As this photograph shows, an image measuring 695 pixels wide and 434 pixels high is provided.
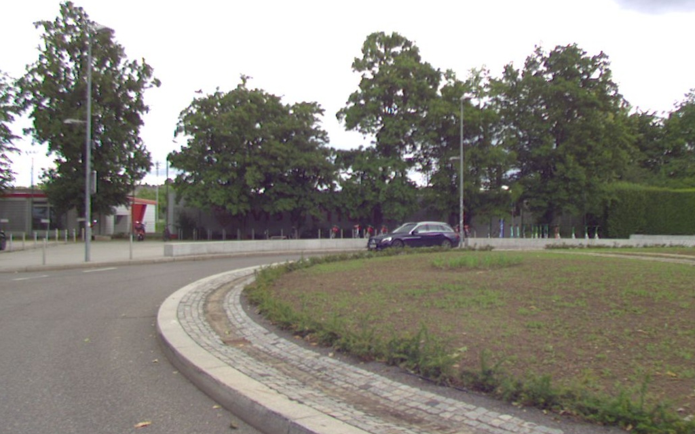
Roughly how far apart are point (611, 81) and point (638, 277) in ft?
142

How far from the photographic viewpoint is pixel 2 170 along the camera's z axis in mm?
50660

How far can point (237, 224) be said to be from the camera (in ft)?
174

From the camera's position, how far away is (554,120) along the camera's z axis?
4717cm

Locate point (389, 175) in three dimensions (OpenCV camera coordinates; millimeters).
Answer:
(2962, -2876, 48042)

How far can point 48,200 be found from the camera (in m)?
49.9

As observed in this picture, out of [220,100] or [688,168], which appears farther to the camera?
[688,168]

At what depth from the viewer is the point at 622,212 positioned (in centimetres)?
4907

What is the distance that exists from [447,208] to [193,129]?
1904 cm

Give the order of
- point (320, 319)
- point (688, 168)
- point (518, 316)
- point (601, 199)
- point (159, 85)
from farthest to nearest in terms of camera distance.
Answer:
point (688, 168)
point (159, 85)
point (601, 199)
point (320, 319)
point (518, 316)

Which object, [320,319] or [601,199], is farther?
[601,199]

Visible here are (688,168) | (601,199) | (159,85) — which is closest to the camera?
(601,199)

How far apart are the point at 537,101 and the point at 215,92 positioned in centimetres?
2317

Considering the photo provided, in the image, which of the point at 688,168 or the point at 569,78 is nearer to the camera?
the point at 569,78

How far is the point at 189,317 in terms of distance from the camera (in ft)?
33.0

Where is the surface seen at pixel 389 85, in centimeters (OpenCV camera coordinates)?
(310, -945, 4998)

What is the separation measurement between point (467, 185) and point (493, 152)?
2789 millimetres

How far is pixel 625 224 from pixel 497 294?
1704 inches

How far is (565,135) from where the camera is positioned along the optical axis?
50.4m

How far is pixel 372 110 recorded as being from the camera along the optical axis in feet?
158

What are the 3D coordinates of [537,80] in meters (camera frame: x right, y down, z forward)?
(14.18, -9.89, 50.10)

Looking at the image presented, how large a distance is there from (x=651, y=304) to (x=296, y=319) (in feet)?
14.2

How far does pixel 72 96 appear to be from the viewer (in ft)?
152
